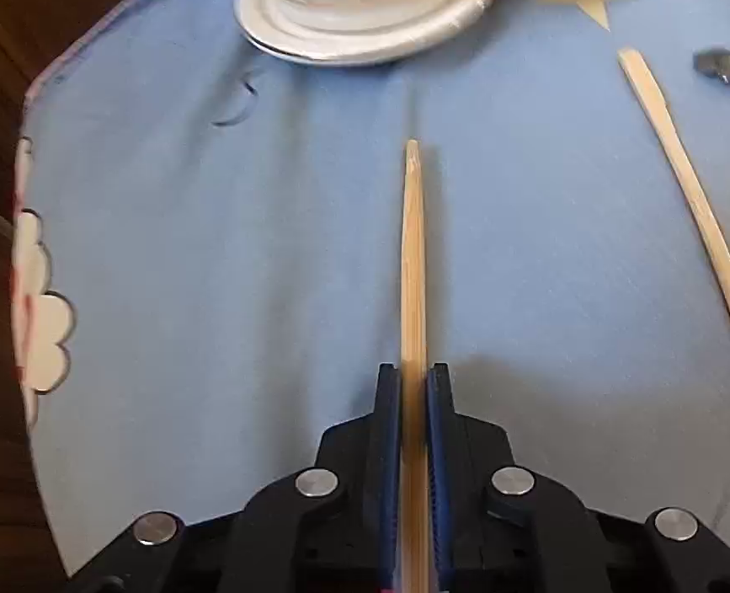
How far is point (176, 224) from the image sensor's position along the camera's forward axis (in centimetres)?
15.5

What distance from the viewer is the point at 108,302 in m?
0.150

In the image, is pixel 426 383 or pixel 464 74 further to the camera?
pixel 464 74

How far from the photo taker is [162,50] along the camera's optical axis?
188mm

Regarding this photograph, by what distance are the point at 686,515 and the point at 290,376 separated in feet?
0.324

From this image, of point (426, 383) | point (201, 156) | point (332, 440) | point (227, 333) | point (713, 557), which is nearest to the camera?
point (713, 557)

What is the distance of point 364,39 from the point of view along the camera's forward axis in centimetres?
15.4

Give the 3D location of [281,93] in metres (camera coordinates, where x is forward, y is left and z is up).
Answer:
(0.171, 0.030, 0.071)

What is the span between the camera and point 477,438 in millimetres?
93

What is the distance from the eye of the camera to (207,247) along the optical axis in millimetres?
151

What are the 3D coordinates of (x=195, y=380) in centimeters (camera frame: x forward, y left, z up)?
(13.7, 4.7, -2.3)

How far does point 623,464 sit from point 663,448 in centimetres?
1.2

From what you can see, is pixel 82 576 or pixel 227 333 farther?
pixel 227 333

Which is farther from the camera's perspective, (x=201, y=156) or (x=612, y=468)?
(x=201, y=156)

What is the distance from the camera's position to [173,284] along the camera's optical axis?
0.148m

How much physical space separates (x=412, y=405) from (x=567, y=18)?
6.20 inches

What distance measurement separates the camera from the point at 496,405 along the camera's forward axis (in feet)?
0.408

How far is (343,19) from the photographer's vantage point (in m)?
0.153

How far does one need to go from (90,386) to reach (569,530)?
137mm

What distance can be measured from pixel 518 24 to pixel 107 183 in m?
0.163

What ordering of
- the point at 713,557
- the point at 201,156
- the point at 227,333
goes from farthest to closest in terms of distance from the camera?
1. the point at 201,156
2. the point at 227,333
3. the point at 713,557

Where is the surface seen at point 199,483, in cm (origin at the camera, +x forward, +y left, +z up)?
(12.7, 4.4, -5.0)

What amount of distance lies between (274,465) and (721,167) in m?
0.163
